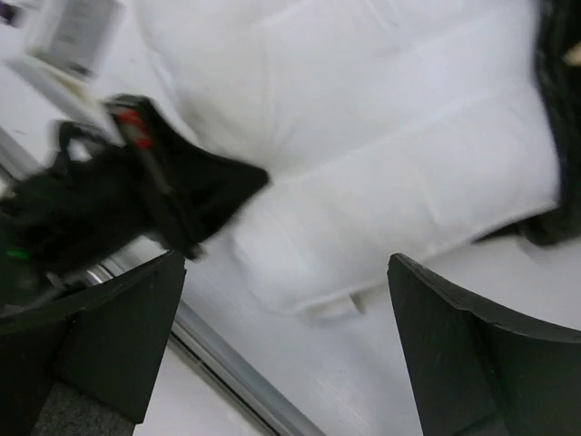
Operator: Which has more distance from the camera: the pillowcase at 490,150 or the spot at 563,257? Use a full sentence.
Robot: Seen from the camera, of the spot at 563,257 and the pillowcase at 490,150 the further one is the spot at 563,257.
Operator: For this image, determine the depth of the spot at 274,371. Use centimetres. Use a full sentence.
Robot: The distance from the camera to the spot at 274,371 is 37.0 cm.
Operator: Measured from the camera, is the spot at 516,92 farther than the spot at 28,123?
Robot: No
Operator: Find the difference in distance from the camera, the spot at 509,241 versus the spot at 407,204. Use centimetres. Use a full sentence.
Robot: The extra depth of the spot at 509,241 over the spot at 407,204 is 7.6 cm.
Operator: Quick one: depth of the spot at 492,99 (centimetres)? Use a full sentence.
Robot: The camera's distance to the spot at 492,99 comes out to 26.1 cm.
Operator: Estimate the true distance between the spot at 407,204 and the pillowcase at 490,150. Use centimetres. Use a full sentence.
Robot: A string stretched from the spot at 407,204 to the pillowcase at 490,150 would measure 7.1 cm.
